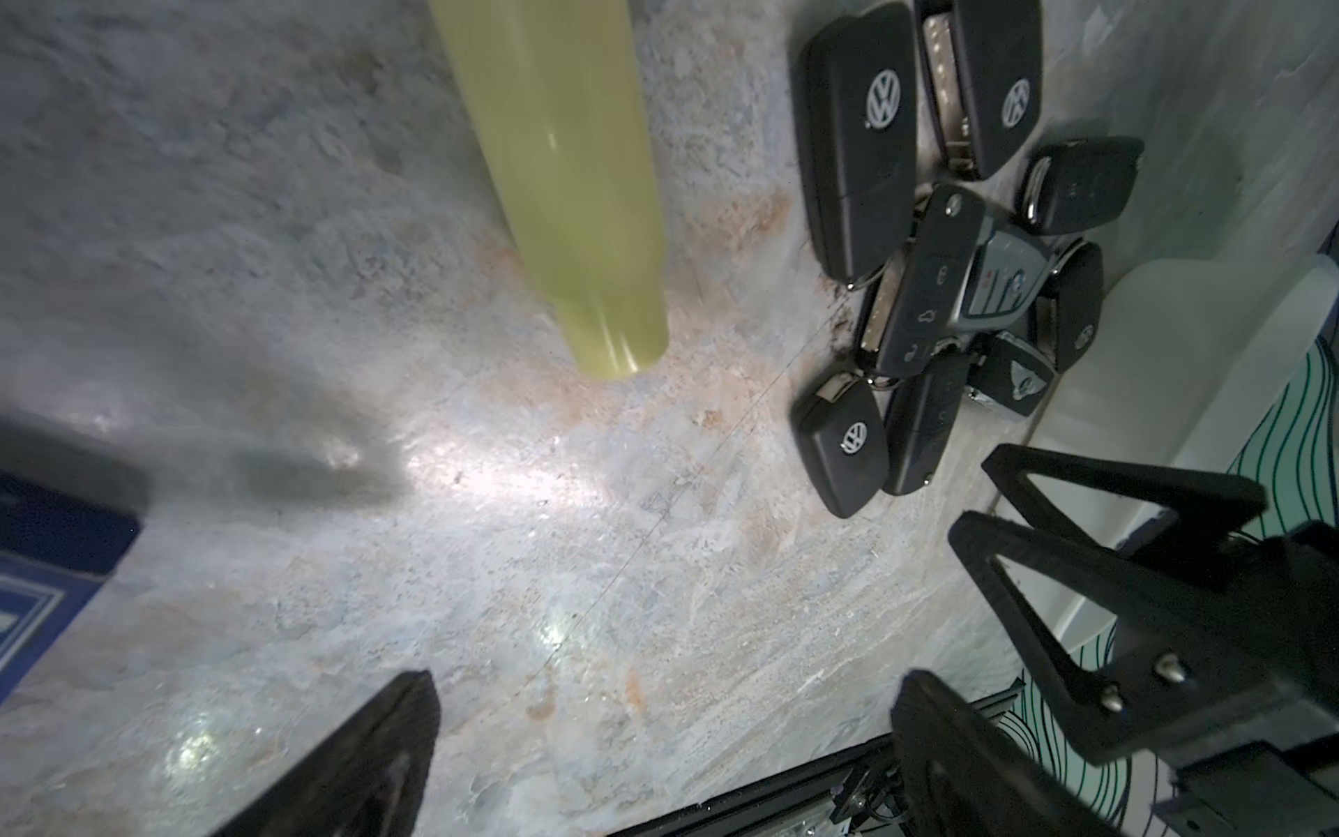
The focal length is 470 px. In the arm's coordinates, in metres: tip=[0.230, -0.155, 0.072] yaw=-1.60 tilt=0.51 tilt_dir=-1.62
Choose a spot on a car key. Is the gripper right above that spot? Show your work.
Car key: pixel (1081, 172)
Where the gripper would land: (558, 512)
Gap right in the image ≈ 0.218 m
Gap up in the image ≈ 0.086 m
Image right, in the arm's axes = (cos(yaw), sin(yaw)) = (cos(-1.60), sin(-1.60)) = (-0.029, -1.000)
Image up, in the arm's axes = (-sin(yaw), cos(yaw)) = (1.000, -0.029)
Move = gap right * image right + gap up * image up = 0.218 * (-0.029, -1.000) + 0.086 * (1.000, -0.029) = (0.080, -0.220) m
Goal = tip + move = (0.230, -0.155) + (0.080, -0.220) = (0.310, -0.375) m
Distance to move = sqrt(0.080^2 + (-0.220)^2) = 0.234 m
Lined up (within 0.02 m)? 0.234 >= 0.02, so no
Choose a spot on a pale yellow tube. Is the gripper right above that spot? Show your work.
Pale yellow tube: pixel (541, 56)
Where the gripper would land: (558, 512)
Gap right in the image ≈ -0.002 m
Gap up in the image ≈ 0.102 m
Image right, in the arm's axes = (cos(yaw), sin(yaw)) = (cos(-1.60), sin(-1.60)) = (-0.029, -1.000)
Image up, in the arm's axes = (-sin(yaw), cos(yaw)) = (1.000, -0.029)
Move = gap right * image right + gap up * image up = -0.002 * (-0.029, -1.000) + 0.102 * (1.000, -0.029) = (0.102, -0.001) m
Goal = tip + move = (0.230, -0.155) + (0.102, -0.001) = (0.332, -0.156) m
Distance to move = sqrt(0.102^2 + (-0.001)^2) = 0.102 m
Lined up (within 0.02 m)? 0.102 >= 0.02, so no
